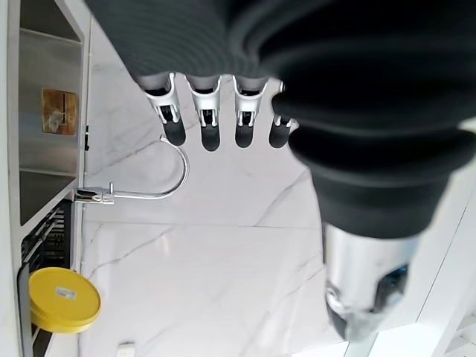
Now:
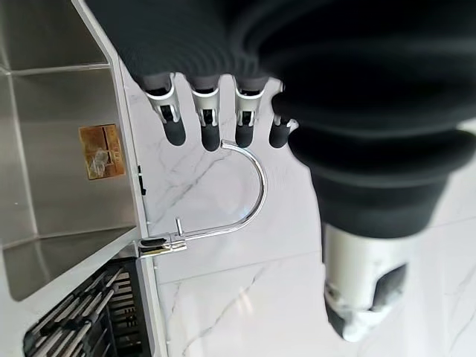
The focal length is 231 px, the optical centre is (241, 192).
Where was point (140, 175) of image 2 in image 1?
[86, 133]
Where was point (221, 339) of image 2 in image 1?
[125, 268]
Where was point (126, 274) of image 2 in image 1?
[62, 211]
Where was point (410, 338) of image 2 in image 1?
[258, 292]
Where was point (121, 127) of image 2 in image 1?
[80, 96]
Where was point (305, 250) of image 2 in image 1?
[206, 222]
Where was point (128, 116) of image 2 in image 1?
[87, 80]
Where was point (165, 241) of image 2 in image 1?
[97, 194]
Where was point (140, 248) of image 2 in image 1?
[75, 195]
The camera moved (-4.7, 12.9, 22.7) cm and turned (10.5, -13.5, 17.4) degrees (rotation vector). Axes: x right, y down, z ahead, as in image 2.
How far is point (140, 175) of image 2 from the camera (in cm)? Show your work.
Match in image 1: (86, 133)
Lens distortion: small
With the camera's turn undone = (86, 133) rotated by (-10.5, 13.5, -17.4) degrees = (153, 215)
Disparity in y = 215 - 175 = 40 px
Pixels from centre = 215 - 192 = 23 px
Depth = (focal length * move down - pixels from centre * move ahead) / disparity = (231 * 12.9 - 23 * 22.7) / 40 = (2979.9 - 522.1) / 40 = 2457.8 / 40 = 61.4 cm
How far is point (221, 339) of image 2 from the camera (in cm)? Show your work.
Match in image 1: (125, 268)
Lens distortion: small
With the camera's turn undone = (125, 268) rotated by (-10.5, 13.5, -17.4) degrees = (213, 335)
Disparity in x = 213 - 221 = -8 px, too small to triangulate
Estimated depth ≈ 66.8 cm
